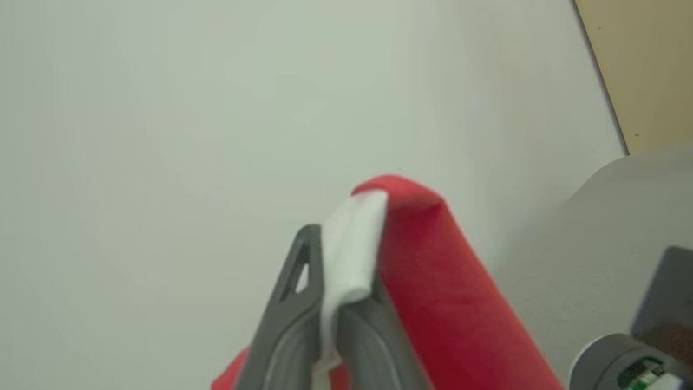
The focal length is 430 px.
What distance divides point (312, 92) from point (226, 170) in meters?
0.261

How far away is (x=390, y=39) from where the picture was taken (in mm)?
1041

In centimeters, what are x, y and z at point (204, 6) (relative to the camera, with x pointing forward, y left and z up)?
(80.6, 27.4, 36.5)

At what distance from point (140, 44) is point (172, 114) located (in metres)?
0.133

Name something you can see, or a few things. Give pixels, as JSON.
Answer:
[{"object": "red shorts", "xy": [467, 346]}]

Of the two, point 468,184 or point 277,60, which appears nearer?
point 277,60

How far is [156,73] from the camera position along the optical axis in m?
0.745

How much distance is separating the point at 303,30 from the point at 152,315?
65.0 cm

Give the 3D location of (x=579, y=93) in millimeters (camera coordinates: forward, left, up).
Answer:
(1246, -690, 302)

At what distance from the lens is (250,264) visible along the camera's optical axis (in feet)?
2.584

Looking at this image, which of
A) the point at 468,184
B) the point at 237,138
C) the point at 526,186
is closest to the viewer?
the point at 237,138

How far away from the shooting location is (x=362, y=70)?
982mm

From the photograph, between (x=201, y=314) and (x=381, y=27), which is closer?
(x=201, y=314)

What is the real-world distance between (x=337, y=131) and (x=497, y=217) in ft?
1.725

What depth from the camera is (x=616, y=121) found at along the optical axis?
129.4cm

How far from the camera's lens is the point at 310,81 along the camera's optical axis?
91.0 centimetres

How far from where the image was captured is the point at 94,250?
65.3cm

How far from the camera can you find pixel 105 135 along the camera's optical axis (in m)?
0.691
